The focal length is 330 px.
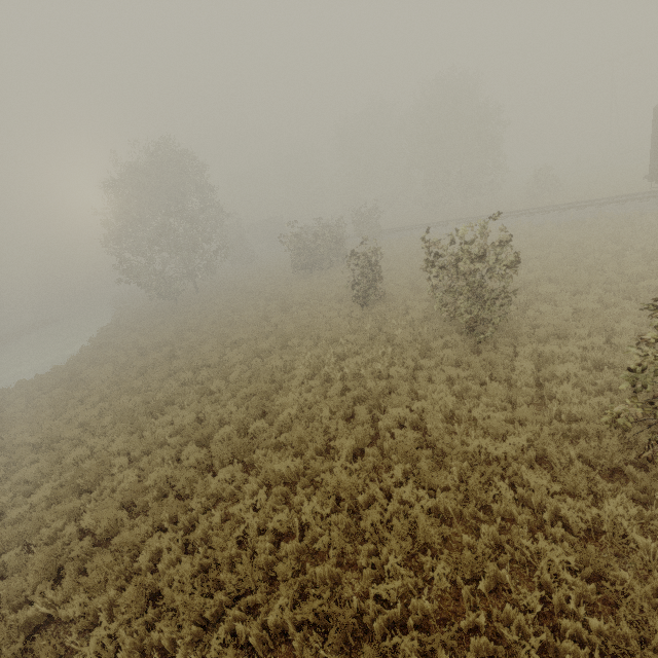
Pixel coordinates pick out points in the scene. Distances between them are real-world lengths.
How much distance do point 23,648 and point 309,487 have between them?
5.51 meters

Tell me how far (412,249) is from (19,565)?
2635cm

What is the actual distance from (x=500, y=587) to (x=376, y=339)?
26.5 ft

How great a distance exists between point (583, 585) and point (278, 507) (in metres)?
5.24

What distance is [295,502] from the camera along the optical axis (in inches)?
279

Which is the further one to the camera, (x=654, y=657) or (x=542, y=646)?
(x=542, y=646)

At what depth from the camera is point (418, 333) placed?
12.5 meters

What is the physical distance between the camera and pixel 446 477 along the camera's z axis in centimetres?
660

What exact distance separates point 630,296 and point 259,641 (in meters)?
13.8

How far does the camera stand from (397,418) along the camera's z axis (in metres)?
8.48

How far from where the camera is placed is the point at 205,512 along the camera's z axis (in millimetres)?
7785

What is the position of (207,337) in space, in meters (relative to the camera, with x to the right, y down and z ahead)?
(-7.39, 0.53, 19.95)

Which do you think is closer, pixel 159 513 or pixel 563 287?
pixel 159 513

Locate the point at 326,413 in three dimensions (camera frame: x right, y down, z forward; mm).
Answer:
(-72, 2379, 9227)

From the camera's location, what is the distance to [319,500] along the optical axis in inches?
271

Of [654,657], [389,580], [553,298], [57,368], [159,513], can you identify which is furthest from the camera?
[57,368]

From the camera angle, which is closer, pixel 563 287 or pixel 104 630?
pixel 104 630

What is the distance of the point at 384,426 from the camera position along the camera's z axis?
8367 mm

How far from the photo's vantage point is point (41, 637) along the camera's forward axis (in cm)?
610

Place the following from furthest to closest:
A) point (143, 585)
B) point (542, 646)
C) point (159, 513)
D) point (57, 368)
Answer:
point (57, 368), point (159, 513), point (143, 585), point (542, 646)
